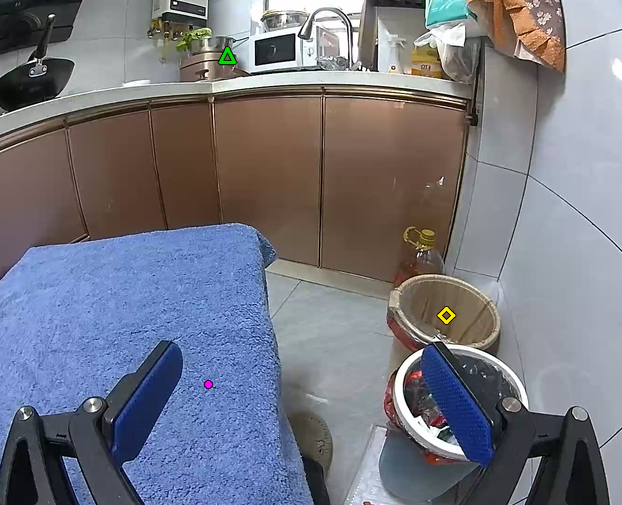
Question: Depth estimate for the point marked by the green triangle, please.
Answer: around 118.4 centimetres

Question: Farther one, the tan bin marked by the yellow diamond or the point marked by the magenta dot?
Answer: the tan bin marked by the yellow diamond

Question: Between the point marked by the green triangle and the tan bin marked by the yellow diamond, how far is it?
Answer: around 151.8 centimetres

